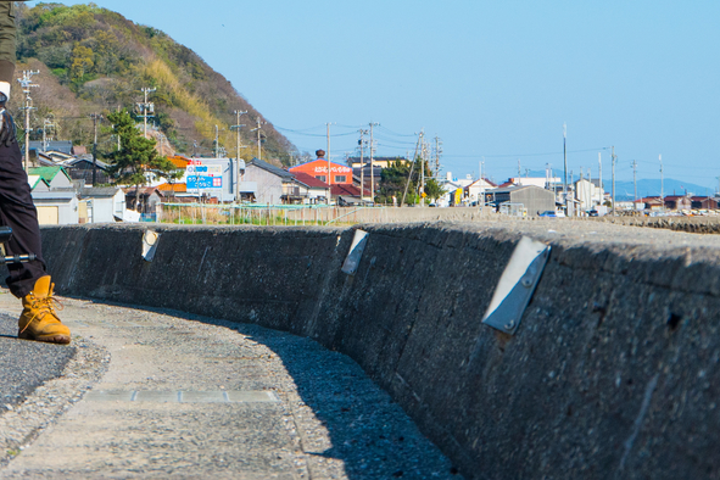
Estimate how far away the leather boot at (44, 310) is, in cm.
885.0
